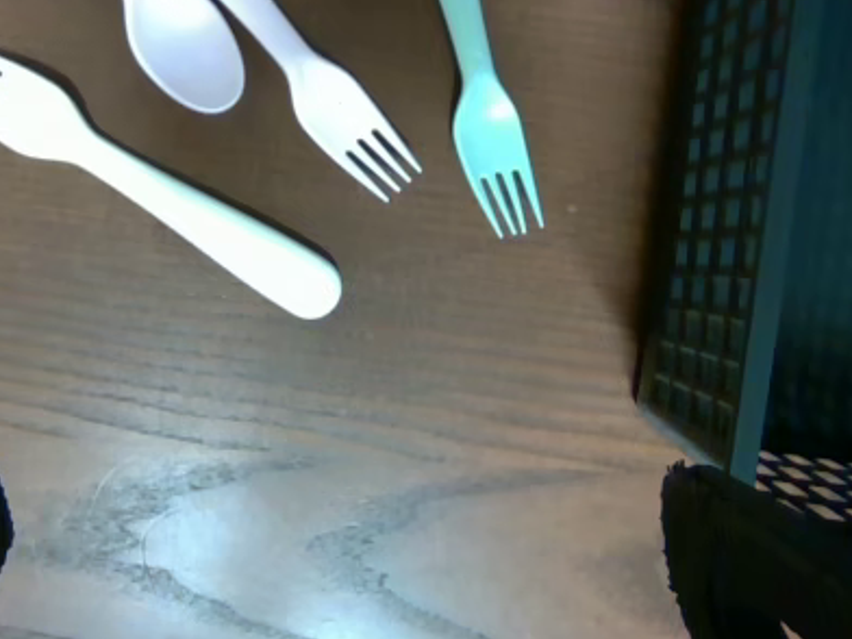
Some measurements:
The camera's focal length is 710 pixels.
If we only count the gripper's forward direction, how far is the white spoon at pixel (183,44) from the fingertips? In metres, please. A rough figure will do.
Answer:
0.18 m.
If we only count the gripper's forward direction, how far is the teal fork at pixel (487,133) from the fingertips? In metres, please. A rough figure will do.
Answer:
0.18 m.
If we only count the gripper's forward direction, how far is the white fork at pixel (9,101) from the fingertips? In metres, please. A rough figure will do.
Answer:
0.17 m.
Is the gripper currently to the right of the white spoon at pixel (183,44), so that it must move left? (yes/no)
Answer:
Yes
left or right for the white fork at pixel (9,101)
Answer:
Easy: left.
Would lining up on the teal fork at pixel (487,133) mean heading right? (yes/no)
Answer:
Yes
